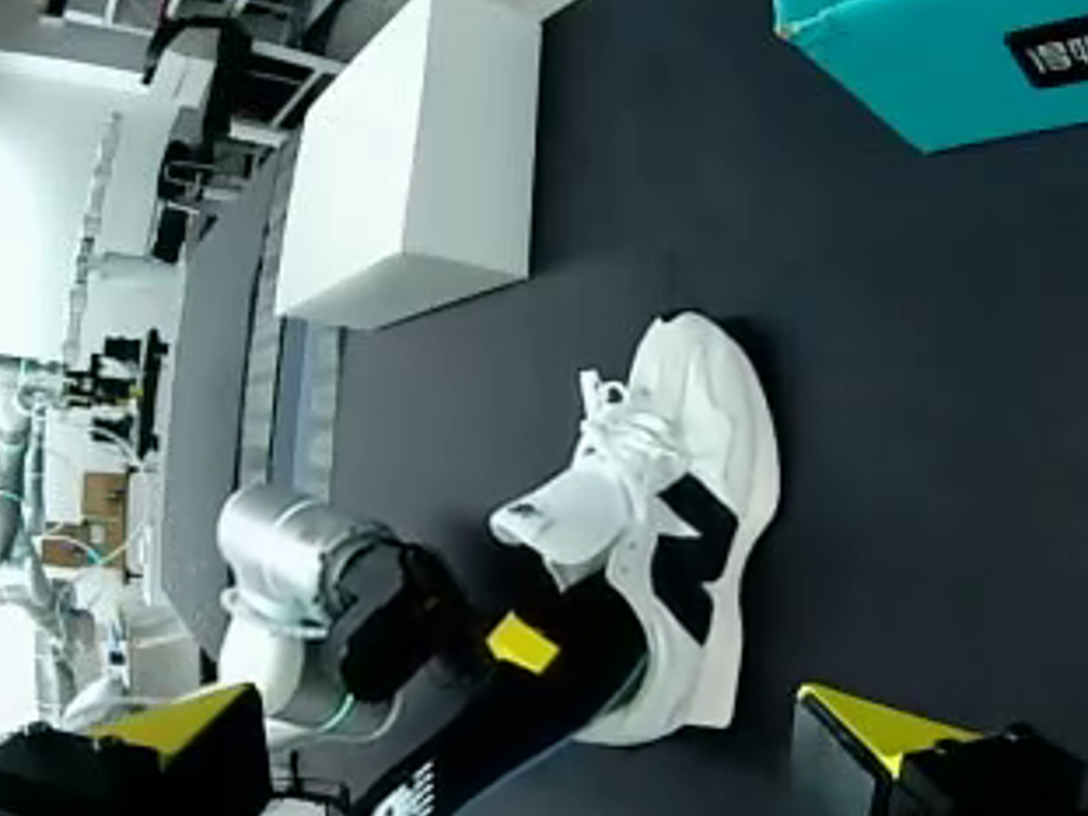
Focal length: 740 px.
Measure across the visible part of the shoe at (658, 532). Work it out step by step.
Physical size ≈ 25.1 cm
Edge pixels: (589, 371), (734, 709)
Size in the image = sqrt((734 - 589)^2 + (709 - 371)^2) = 368 px
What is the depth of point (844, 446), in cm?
42.5
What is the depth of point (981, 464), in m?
0.350
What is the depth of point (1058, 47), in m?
0.240
